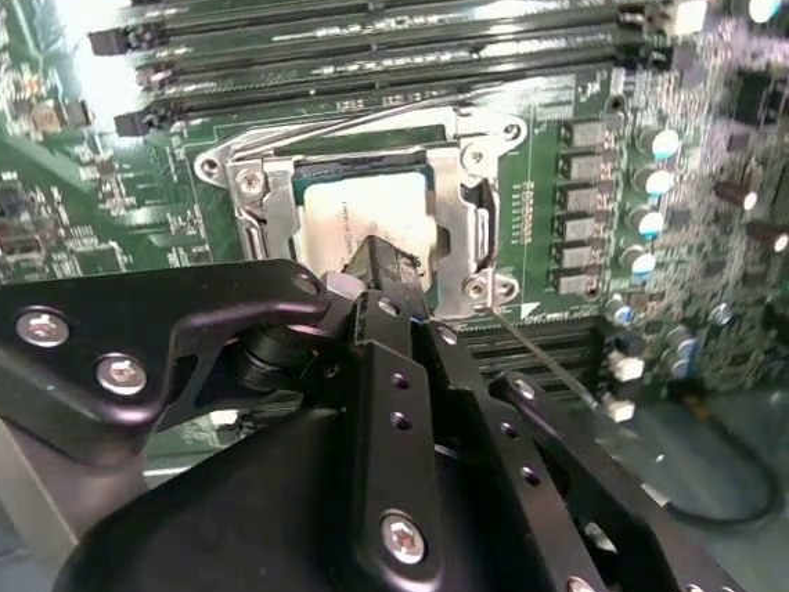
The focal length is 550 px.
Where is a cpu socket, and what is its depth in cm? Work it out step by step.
Location: (406, 176)
Endpoints: (233, 200), (497, 214)
Span in the image = sqrt((497 - 233)^2 + (214 - 200)^2) = 264 px
Real span: about 8.5 cm
Depth = focal length * real span / span in the image = 550 * 8.5 / 264 = 17.7 cm
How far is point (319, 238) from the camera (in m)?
0.178
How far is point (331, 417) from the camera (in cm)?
8.7
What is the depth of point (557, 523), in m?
0.076
